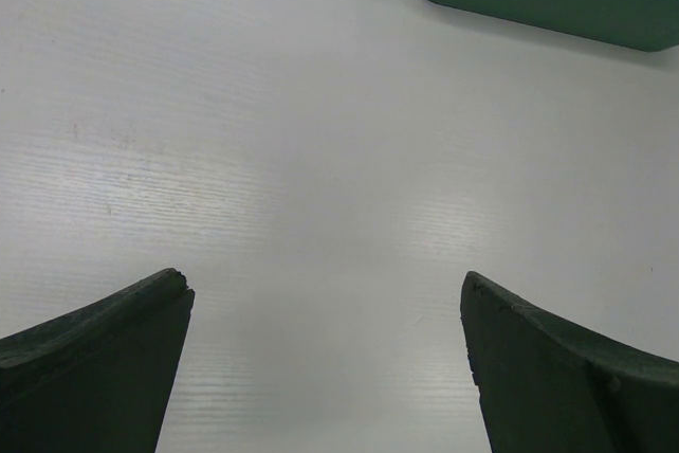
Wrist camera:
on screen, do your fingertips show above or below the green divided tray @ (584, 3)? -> In the image, the fingertips are below the green divided tray @ (584, 3).
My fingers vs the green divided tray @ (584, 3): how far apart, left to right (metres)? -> Roughly 0.19 m to the right for the green divided tray @ (584, 3).
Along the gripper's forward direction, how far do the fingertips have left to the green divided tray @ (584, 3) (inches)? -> About 10 in along the axis.
